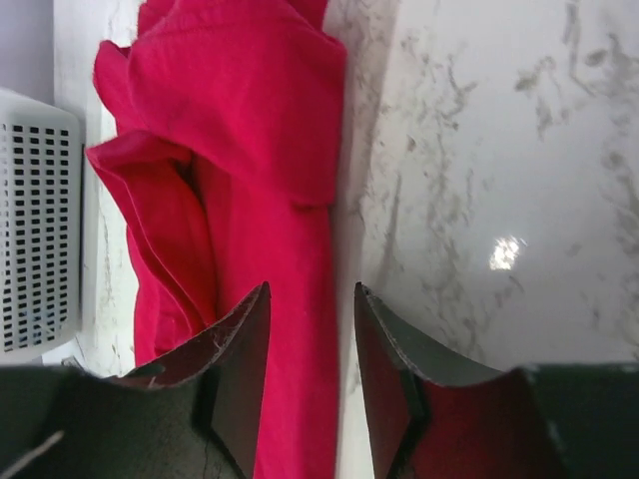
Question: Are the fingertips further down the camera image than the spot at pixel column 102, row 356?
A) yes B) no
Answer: B

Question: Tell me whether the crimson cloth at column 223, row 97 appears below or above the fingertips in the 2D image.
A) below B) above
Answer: B

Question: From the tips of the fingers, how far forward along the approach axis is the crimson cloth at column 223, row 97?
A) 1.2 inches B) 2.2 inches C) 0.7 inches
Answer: B

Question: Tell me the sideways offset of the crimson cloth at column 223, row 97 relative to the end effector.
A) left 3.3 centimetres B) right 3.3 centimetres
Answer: A

